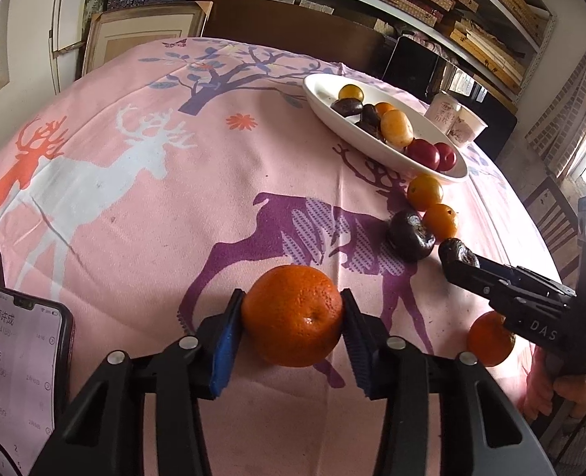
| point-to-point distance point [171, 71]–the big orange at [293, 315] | 37.6 cm |
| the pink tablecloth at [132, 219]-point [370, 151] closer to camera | the pink tablecloth at [132, 219] |
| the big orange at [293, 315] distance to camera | 9.2 cm |
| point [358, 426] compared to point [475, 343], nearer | point [358, 426] |
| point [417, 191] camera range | 20.9 cm |
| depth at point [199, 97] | 24.6 cm |
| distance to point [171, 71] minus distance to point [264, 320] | 18.3 cm |
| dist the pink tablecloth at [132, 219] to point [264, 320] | 10.8 cm |
